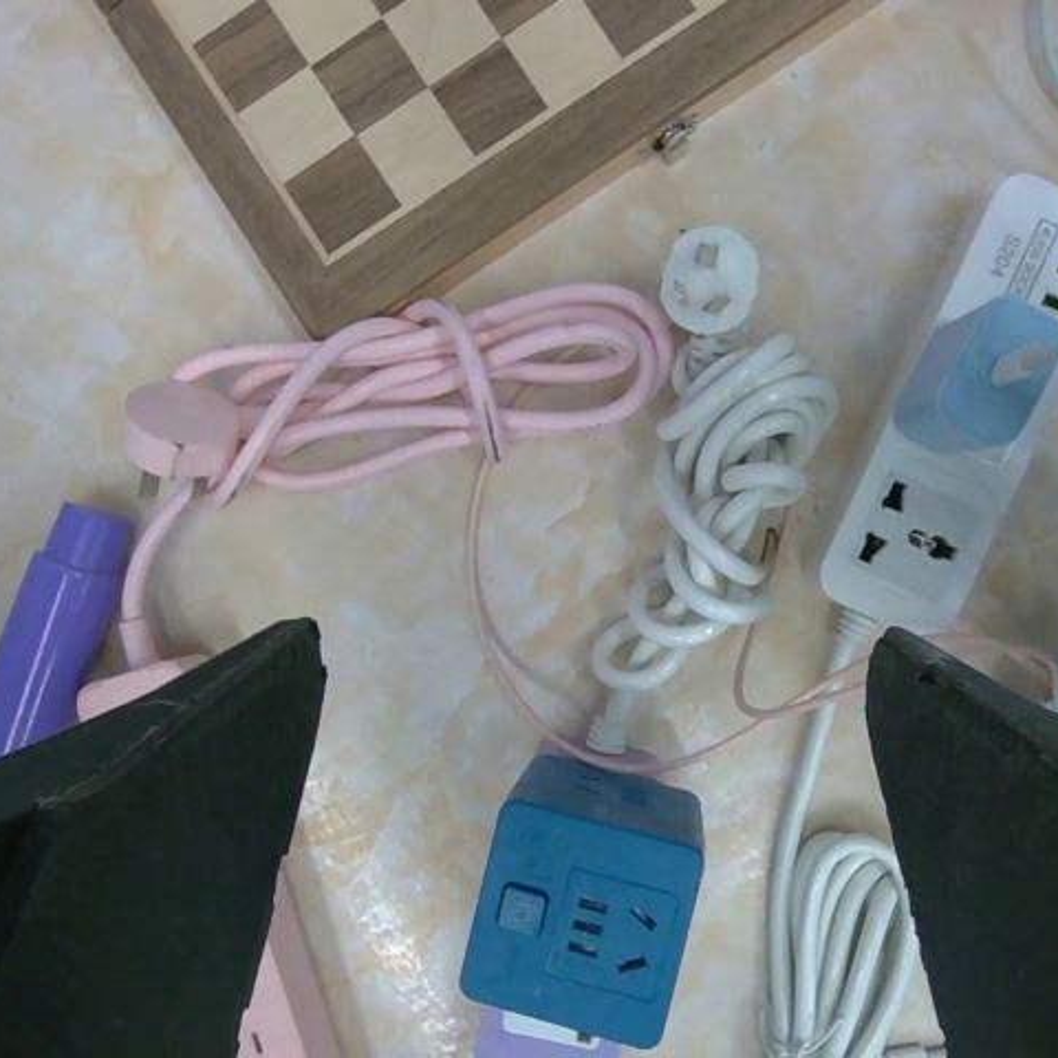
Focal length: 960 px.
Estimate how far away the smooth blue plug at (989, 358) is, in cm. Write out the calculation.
Actual size: about 4.8 cm
Edge pixels: (944, 450), (1019, 300)
Apparent size = sqrt((1019 - 944)^2 + (450 - 300)^2) = 168 px
Depth = focal length * actual size / apparent size = 960 * 4.8 / 168 = 27.4 cm
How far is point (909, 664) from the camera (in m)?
0.130
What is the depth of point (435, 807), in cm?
35.7
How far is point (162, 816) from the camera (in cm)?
9.7
